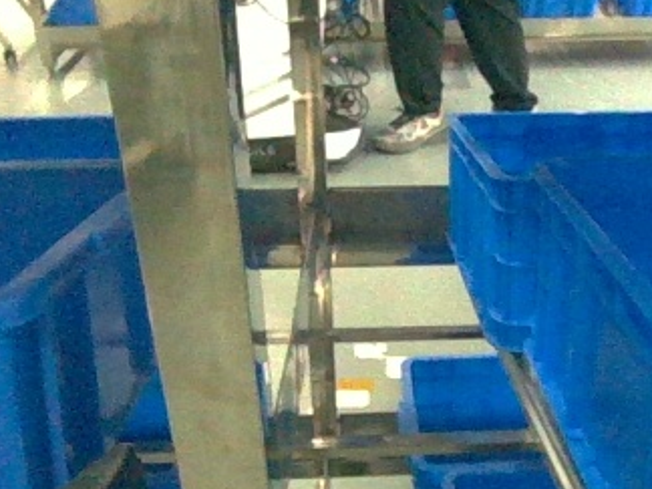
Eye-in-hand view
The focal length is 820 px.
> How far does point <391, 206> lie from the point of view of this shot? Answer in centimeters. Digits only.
108.3
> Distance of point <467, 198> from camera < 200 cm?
Yes.
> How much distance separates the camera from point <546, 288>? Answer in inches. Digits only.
24.0
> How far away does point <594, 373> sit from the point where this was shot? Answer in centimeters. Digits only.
49.4
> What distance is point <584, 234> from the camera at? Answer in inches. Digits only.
19.7
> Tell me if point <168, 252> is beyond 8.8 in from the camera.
Yes.
